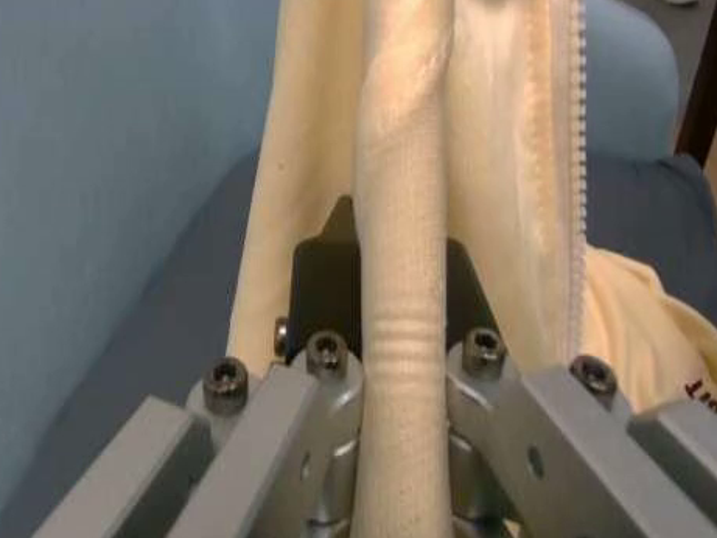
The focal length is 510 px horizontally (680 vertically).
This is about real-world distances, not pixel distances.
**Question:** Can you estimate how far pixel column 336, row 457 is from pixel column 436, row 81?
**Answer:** 6.2 cm

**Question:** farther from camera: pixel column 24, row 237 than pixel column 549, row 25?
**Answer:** yes

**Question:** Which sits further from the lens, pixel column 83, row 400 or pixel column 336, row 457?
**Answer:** pixel column 83, row 400

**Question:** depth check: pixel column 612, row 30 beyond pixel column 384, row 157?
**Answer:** yes

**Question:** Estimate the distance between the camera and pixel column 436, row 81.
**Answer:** 10.8 cm

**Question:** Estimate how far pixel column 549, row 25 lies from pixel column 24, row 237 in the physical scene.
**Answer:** 50.2 cm

